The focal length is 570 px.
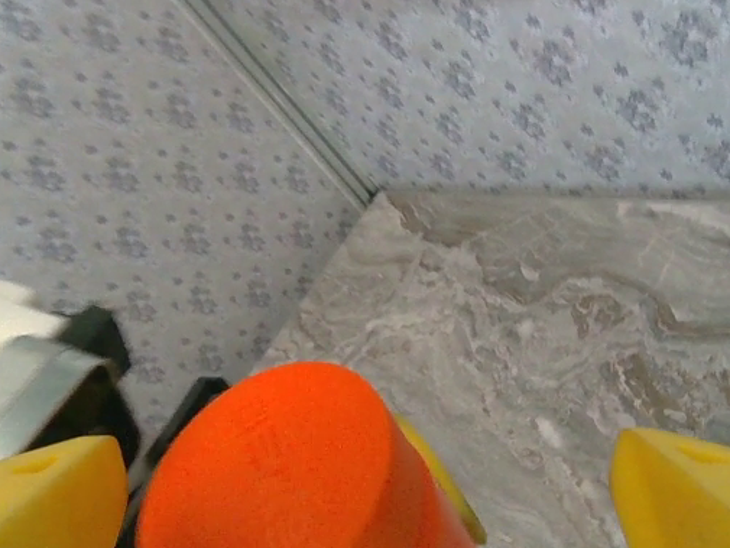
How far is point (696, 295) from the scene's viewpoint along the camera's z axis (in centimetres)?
46.9

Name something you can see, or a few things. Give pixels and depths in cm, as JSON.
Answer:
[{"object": "wall", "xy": [476, 44], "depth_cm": 54.2}]

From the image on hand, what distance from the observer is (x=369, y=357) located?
0.66 metres

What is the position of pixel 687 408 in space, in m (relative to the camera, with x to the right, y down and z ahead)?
(0.238, 0.099, 0.420)

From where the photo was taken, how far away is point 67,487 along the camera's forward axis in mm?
79

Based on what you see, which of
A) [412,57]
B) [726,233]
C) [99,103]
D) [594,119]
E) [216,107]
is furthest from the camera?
[216,107]

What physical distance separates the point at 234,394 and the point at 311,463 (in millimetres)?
25

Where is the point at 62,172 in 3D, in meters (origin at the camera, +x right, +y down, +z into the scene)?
(-0.366, -0.123, 0.672)

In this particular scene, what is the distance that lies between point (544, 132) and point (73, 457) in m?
0.59

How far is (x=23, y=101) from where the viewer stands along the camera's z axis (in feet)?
2.09

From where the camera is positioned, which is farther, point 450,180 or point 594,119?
point 450,180

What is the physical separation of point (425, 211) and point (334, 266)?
15.7 cm

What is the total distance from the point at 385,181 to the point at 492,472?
523mm

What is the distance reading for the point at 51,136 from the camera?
65.9 centimetres

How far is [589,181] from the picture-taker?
0.62 metres

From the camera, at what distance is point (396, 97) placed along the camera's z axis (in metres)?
0.69

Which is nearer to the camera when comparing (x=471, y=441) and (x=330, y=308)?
(x=471, y=441)

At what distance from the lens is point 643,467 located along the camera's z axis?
0.09 meters
